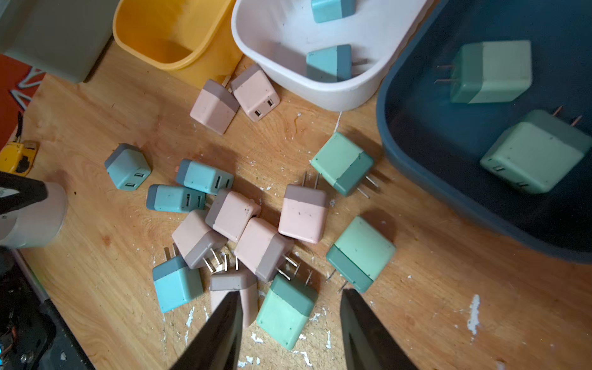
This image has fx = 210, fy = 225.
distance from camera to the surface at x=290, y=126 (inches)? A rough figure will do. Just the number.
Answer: 10
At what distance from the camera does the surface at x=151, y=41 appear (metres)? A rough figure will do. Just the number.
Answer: 0.29
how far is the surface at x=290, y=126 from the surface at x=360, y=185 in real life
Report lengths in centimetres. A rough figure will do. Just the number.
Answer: 10
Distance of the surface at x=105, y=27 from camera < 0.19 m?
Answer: No
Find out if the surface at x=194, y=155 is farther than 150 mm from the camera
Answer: Yes
